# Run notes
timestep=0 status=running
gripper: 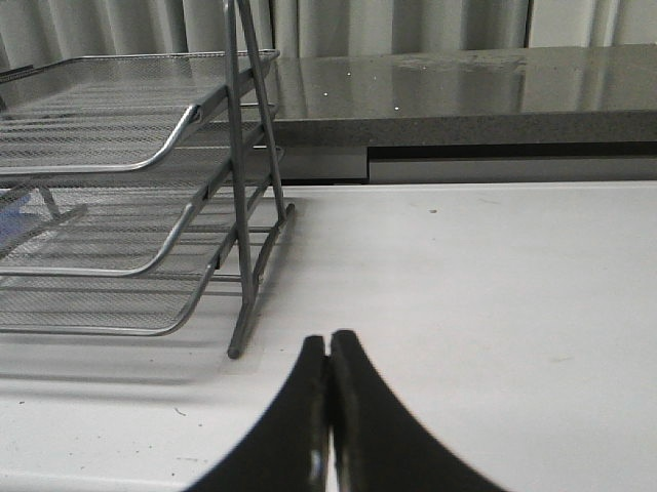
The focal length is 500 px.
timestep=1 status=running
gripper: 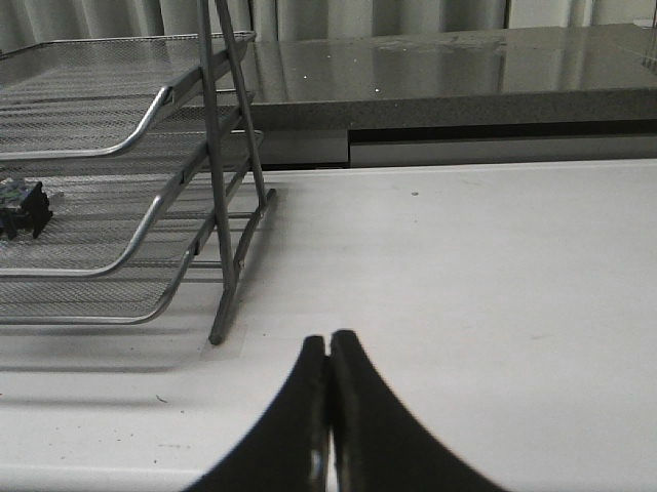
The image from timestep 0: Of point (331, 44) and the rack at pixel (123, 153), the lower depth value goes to the rack at pixel (123, 153).
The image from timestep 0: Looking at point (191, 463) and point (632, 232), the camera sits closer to point (191, 463).
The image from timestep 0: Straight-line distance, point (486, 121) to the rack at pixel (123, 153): forty-six centimetres.
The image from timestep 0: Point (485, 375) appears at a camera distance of thirty-seven centimetres.
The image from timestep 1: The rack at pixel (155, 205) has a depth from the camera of thirty-two centimetres.
